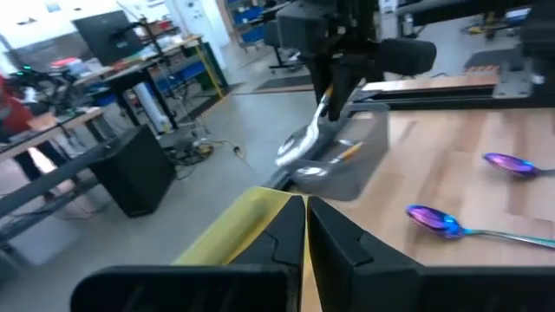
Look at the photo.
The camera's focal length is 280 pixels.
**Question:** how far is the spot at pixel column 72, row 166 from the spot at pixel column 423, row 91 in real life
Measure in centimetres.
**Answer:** 249.3 cm

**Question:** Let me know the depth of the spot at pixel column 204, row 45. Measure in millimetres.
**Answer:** 4515 mm

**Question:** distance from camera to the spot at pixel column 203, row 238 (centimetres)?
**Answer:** 38.8 cm

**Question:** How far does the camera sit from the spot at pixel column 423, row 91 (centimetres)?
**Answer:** 63.9 cm

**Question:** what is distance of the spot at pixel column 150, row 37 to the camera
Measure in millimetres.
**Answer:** 2860 mm

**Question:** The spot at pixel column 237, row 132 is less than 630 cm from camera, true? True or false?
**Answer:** true

